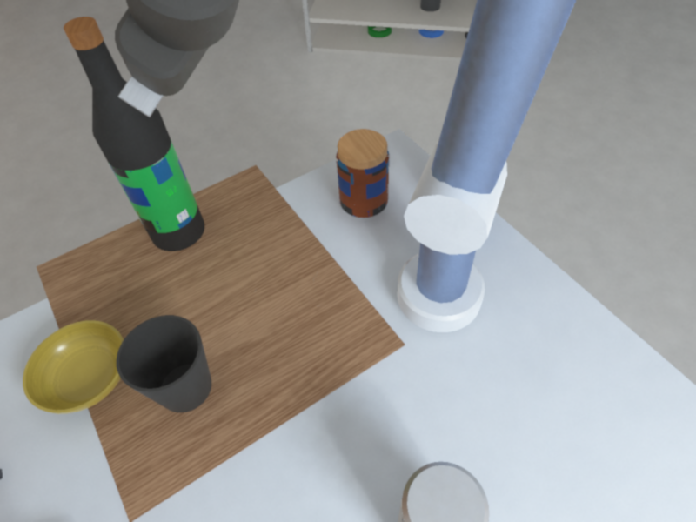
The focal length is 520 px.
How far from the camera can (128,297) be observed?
66.2cm

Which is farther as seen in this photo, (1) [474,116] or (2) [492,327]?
(2) [492,327]

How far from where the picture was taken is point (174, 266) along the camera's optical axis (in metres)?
0.69

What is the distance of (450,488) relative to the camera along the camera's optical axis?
39.7 cm

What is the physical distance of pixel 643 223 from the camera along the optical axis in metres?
1.62

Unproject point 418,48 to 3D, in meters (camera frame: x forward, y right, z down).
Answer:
(2.232, 0.307, -0.922)

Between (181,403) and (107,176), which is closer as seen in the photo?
(181,403)

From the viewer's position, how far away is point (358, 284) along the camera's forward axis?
2.167 ft

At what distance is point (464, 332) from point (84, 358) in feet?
1.48

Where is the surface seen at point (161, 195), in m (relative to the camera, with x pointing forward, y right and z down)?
(0.624, -0.226, -0.080)

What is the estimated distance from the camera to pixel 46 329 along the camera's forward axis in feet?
2.10

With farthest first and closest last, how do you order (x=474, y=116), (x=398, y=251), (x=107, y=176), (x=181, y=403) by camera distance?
(x=107, y=176), (x=398, y=251), (x=181, y=403), (x=474, y=116)

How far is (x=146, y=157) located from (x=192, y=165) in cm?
135.9

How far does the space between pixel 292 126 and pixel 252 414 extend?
157.9cm

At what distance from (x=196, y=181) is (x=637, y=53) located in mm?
1882

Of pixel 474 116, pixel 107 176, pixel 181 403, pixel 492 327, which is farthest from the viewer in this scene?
pixel 107 176

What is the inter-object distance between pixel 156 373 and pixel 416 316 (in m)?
0.30

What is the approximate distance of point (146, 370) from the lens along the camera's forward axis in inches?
21.89

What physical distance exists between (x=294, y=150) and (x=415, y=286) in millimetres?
1383

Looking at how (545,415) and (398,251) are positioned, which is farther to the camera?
(398,251)

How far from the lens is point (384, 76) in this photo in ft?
7.04

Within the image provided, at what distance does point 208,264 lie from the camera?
27.13 inches

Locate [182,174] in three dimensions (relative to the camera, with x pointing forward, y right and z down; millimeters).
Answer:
(643, -207, -108)
